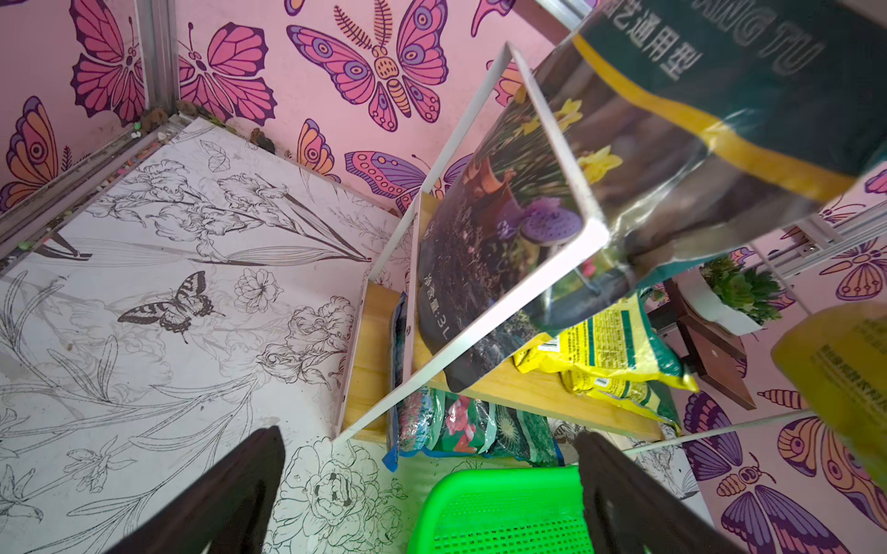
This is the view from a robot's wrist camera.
> Would you say the yellow bag at (611, 347) is left or right of the gripper?
Options: right | left
right
> From the wrist cam's point of view, where is the glossy flower-printed soil bag at (719, 106) relative to the gripper's aim, horizontally and vertically?
Options: right by 115 millimetres / up by 87 millimetres | right by 115 millimetres / down by 87 millimetres | left by 115 millimetres / up by 87 millimetres | left by 115 millimetres / down by 87 millimetres
right by 115 millimetres / up by 87 millimetres
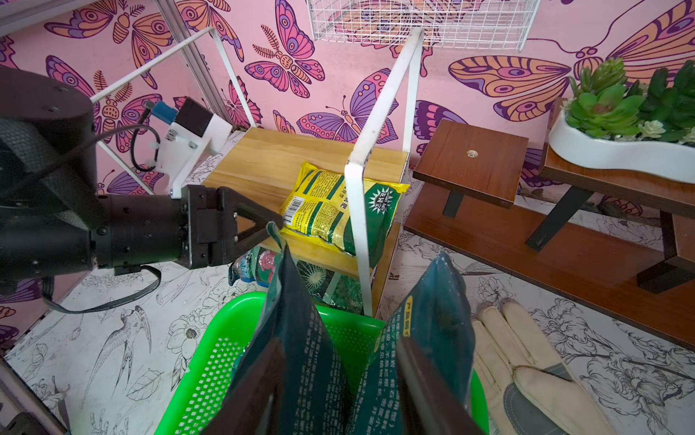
> Would you say the teal bag at (430, 318) is left or right of the gripper?
Options: left | right
right
> From the wrist cam's point of view, where is the cream glove at (517, 363) relative to the gripper's aim, horizontally and vertically?
Options: left by 259 millimetres / down by 259 millimetres | right by 259 millimetres / down by 259 millimetres | right by 259 millimetres / up by 259 millimetres | left by 259 millimetres / up by 259 millimetres
right by 259 millimetres / down by 259 millimetres
